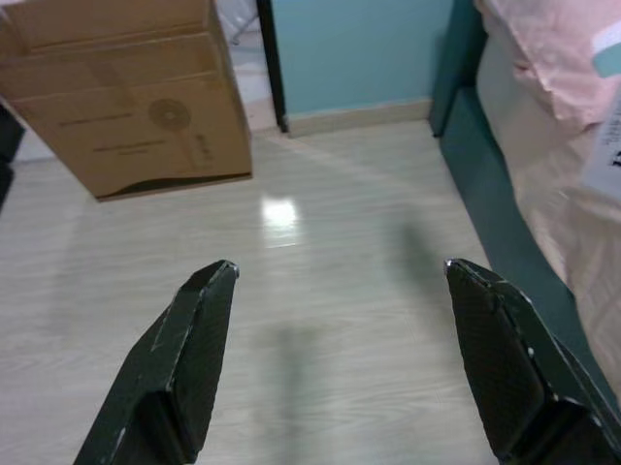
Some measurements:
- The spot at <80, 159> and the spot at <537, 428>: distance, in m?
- 1.044 meters
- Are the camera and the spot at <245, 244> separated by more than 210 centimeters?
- nope
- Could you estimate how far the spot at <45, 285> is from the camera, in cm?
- 93.1 centimeters
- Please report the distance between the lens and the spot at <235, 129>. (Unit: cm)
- 92.3 centimeters
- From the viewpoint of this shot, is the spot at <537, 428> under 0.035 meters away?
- nope
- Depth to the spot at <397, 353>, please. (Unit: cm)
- 80.9 centimeters
